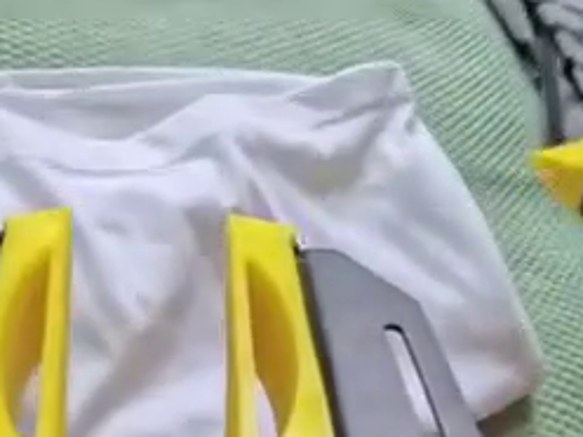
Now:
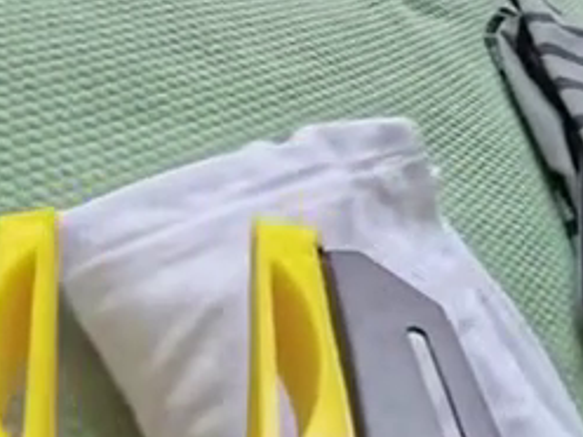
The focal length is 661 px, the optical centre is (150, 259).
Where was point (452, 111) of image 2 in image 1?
[430, 0]
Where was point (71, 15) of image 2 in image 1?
out of view
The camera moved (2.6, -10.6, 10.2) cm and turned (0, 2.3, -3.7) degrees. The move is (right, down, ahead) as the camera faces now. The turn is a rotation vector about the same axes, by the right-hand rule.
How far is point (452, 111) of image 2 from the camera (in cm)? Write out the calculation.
Same point in image 1: (430, 0)
Lens distortion: too large to triangulate
Depth ≈ 43.7 cm
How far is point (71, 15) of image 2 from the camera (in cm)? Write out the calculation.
Same point in image 1: out of view, so can't triangulate
Depth ≈ 34.7 cm
